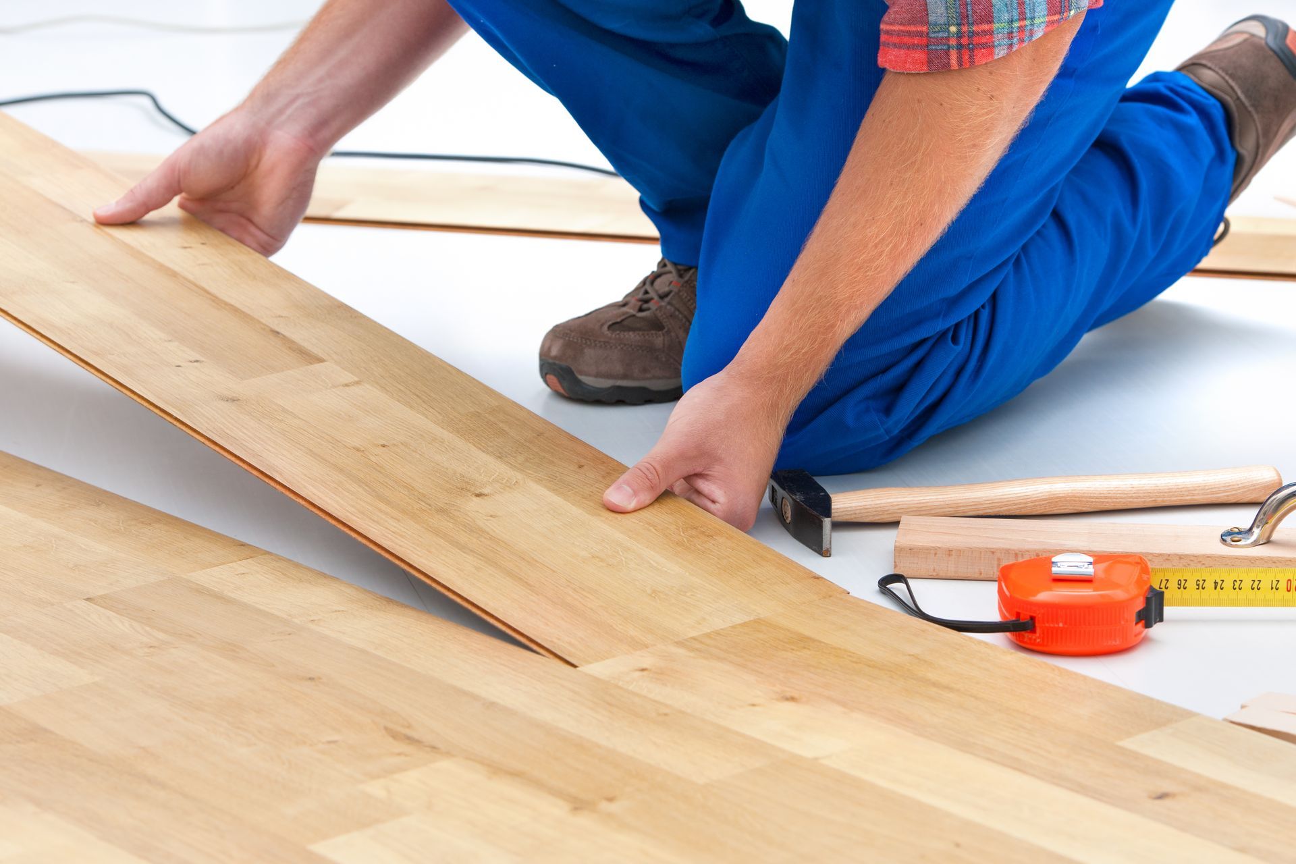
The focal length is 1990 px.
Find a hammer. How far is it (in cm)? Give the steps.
Pixel: (1007, 496)
Edge pixels: (774, 508), (1280, 480)
Size in the image = √((1280 − 774)² + (508 − 480)²) = 507 px
Physical size ≈ 29.0 cm
Depth = focal length × physical size / size in the image = 1990 × 29.0 / 507 = 113.8 cm
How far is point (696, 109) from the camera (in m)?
1.31
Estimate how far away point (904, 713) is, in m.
0.91
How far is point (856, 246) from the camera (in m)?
1.07
